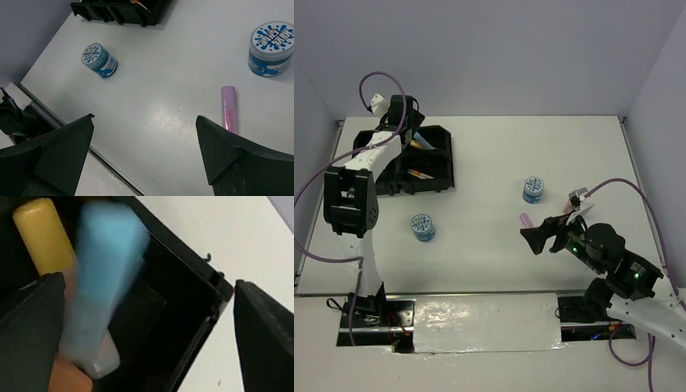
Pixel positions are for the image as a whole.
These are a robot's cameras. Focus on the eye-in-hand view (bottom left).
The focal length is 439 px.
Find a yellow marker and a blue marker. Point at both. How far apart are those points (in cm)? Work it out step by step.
Yellow marker: at (43, 235), depth ≈ 24.8 cm
Blue marker: at (101, 278), depth ≈ 24.6 cm
Gap in the image plane ≈ 4.1 cm
Depth gap = 24.8 − 24.6 = 0.2 cm
Straight-line distance = √(gap in the image plane² + depth gap²) = √(4.1² + 0.2²) = 4.1 cm
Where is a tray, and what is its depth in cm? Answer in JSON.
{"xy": [186, 259], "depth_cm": 23.6}
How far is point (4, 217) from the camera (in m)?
0.26
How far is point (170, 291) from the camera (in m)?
0.29
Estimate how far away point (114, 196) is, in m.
0.21
